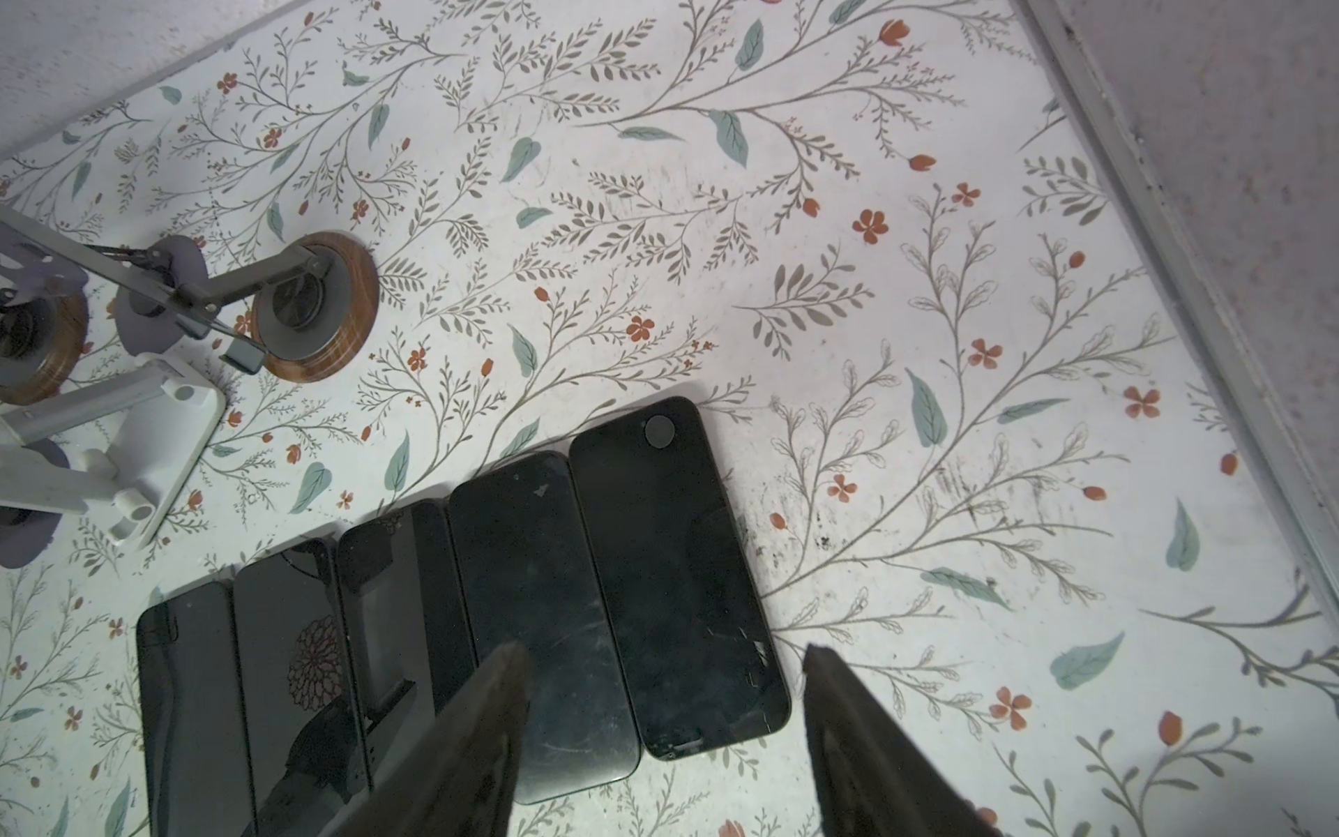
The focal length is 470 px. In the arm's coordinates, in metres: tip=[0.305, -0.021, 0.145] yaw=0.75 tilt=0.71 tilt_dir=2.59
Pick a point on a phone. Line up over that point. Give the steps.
Phone: at (676, 582)
Spot straight below the gripper: (721, 584)
Error right in the image ≈ -0.022 m
Error up in the image ≈ 0.000 m
Image right, in the arm's axes = (cos(yaw), sin(yaw)) = (cos(0.75), sin(0.75)) = (0.732, 0.682)
Image up, in the arm's axes = (-sin(yaw), cos(yaw)) = (-0.682, 0.732)
Move = error right × image right + error up × image up = -0.022 × (0.732, 0.682) + 0.000 × (-0.682, 0.732) = (-0.016, -0.015) m
Goal = tip + move = (0.305, -0.021) + (-0.016, -0.015) = (0.289, -0.036) m
Length of the move = √((-0.016)² + (-0.015)²) = 0.022 m
Already lined up (within 0.02 m)? 0.022 ≥ 0.02, so no
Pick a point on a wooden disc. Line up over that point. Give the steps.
Wooden disc: at (304, 370)
Spot straight below the gripper: (721, 584)
Error right in the image ≈ -0.255 m
Error up in the image ≈ 0.112 m
Image right, in the arm's axes = (cos(yaw), sin(yaw)) = (cos(0.75), sin(0.75)) = (0.732, 0.682)
Image up, in the arm's axes = (-sin(yaw), cos(yaw)) = (-0.682, 0.732)
Move = error right × image right + error up × image up = -0.255 × (0.732, 0.682) + 0.112 × (-0.682, 0.732) = (-0.263, -0.092) m
Goal = tip + move = (0.305, -0.021) + (-0.263, -0.092) = (0.042, -0.113) m
Length of the move = √((-0.263)² + (-0.092)²) = 0.279 m
Already lined up (within 0.02 m)? 0.279 ≥ 0.02, so no
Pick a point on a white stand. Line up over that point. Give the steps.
White stand: at (123, 486)
Spot straight below the gripper: (721, 584)
Error right in the image ≈ -0.384 m
Error up in the image ≈ 0.047 m
Image right, in the arm's axes = (cos(yaw), sin(yaw)) = (cos(0.75), sin(0.75)) = (0.732, 0.682)
Image up, in the arm's axes = (-sin(yaw), cos(yaw)) = (-0.682, 0.732)
Move = error right × image right + error up × image up = -0.384 × (0.732, 0.682) + 0.047 × (-0.682, 0.732) = (-0.313, -0.227) m
Goal = tip + move = (0.305, -0.021) + (-0.313, -0.227) = (-0.008, -0.248) m
Length of the move = √((-0.313)² + (-0.227)²) = 0.387 m
Already lined up (within 0.02 m)? 0.387 ≥ 0.02, so no
